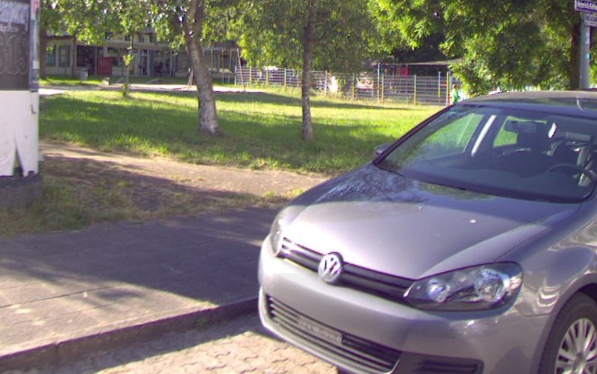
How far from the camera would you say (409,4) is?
15.5 m

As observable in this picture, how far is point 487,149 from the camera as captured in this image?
18.6 feet

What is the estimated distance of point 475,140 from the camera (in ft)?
18.6

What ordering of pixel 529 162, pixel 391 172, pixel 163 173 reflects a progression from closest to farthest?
pixel 391 172, pixel 529 162, pixel 163 173

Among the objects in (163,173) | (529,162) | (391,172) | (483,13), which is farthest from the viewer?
(483,13)

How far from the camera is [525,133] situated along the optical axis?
5443 mm

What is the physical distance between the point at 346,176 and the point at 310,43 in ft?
32.0

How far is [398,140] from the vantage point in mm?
5017

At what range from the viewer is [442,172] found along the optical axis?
4472 millimetres

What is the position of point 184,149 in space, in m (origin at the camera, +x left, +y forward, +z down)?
(1.66, 10.87, -0.53)

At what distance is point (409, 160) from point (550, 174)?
3.62 ft

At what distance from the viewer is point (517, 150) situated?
5.67 meters

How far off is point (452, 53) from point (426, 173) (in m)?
12.7

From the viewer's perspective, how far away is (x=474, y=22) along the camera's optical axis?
15.0 m

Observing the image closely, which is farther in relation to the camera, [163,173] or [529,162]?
[163,173]

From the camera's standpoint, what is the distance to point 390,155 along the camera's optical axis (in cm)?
489

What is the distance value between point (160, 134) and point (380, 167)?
870 centimetres

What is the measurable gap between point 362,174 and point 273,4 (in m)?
7.55

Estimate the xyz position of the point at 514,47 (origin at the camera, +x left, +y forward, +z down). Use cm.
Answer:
(-419, 1451, -260)

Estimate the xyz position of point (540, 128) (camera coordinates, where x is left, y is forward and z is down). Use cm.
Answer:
(-171, 535, -40)

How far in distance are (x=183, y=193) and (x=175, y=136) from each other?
4.71 meters

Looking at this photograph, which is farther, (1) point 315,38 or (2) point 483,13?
(2) point 483,13
